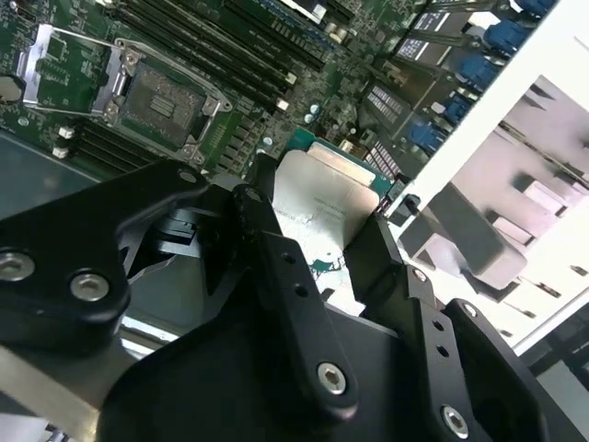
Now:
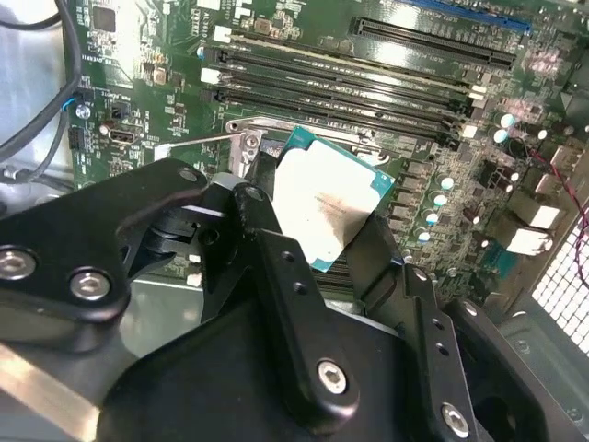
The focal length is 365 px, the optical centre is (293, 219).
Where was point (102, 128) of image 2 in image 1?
[12, 4]
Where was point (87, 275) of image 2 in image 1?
on the gripper
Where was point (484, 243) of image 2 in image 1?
hidden
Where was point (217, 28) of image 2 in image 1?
out of view
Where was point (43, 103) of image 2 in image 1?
out of view
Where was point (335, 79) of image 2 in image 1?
[200, 35]
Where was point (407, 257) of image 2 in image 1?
hidden
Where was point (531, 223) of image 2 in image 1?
hidden
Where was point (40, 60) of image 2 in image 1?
out of view
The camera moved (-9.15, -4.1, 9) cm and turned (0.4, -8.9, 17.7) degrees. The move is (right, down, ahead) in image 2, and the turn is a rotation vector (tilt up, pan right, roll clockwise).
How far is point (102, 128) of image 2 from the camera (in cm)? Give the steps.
Same point in image 1: (12, 4)
Lens distortion: small
With the camera's turn undone = (12, 4) rotated by (-0.4, 8.9, -17.7) degrees = (49, 107)
Parallax in x = 49 − 102 = -53 px
Pixels from centre = 49 − 293 = -244 px
Depth = (focal length × move right − pixels from centre × move ahead) ÷ parallax = (365 × (-9.15) − (-244) × 9) ÷ (-53) = (-3339.75 − (-2196)) ÷ (-53) = -1143.75 ÷ (-53) = 21.6 cm
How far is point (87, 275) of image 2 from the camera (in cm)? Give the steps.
Same point in image 1: it moves with the camera, so can't triangulate
Depth by eye ≈ 6.2 cm
